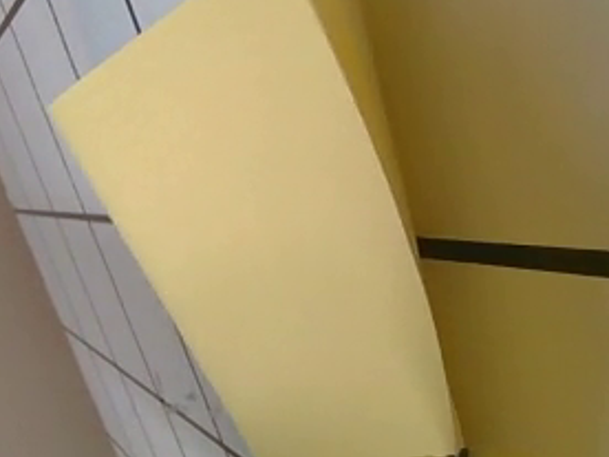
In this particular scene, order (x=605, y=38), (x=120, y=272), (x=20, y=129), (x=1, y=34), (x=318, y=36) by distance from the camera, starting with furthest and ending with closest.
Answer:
(x=20, y=129)
(x=1, y=34)
(x=120, y=272)
(x=318, y=36)
(x=605, y=38)

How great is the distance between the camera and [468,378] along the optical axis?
0.520 ft

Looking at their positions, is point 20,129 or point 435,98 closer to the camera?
point 435,98

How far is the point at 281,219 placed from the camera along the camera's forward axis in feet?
0.46

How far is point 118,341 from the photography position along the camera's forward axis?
1.698 ft

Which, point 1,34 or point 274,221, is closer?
point 274,221

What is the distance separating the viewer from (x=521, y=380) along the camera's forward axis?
143 mm

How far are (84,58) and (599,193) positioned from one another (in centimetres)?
25.3

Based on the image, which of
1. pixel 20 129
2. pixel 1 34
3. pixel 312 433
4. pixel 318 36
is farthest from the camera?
pixel 20 129

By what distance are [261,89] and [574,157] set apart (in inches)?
1.89

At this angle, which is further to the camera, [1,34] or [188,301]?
[1,34]

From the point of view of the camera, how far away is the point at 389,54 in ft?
0.46

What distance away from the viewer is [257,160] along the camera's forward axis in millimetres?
137

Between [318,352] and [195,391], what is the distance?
0.793ft

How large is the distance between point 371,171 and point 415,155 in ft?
0.07

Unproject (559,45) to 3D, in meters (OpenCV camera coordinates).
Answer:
(0.031, -0.023, 0.103)

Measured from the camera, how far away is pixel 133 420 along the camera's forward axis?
0.60m

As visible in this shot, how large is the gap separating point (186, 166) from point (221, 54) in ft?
0.07

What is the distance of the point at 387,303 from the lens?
0.13 m

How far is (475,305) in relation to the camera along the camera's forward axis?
147mm

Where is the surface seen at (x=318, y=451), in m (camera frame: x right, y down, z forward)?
(0.003, 0.039, 0.158)

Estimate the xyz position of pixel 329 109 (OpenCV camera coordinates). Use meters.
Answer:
(0.004, -0.017, 0.125)
